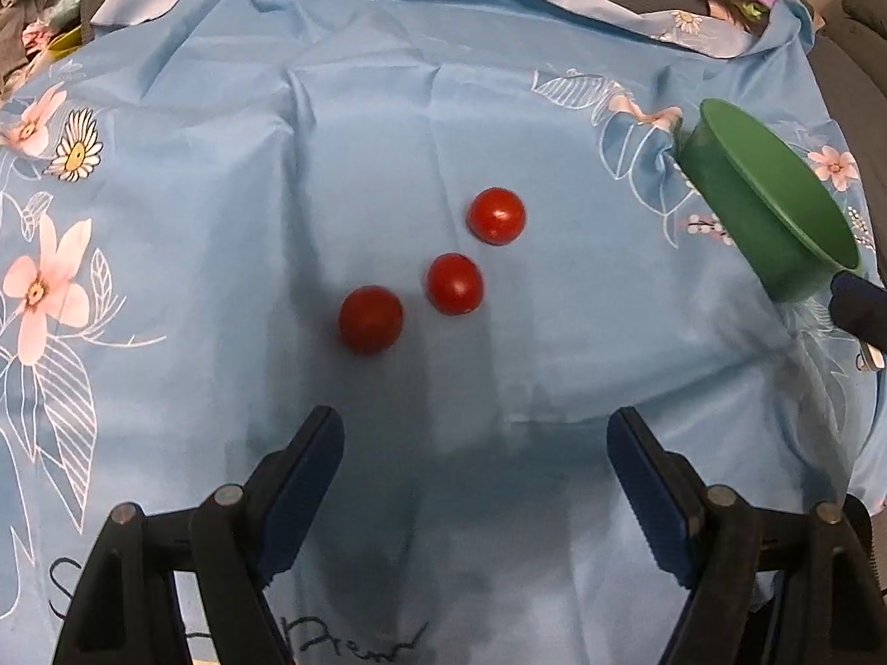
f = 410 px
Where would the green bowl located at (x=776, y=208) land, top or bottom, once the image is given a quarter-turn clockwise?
bottom
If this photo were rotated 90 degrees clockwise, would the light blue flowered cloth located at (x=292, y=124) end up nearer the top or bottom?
top
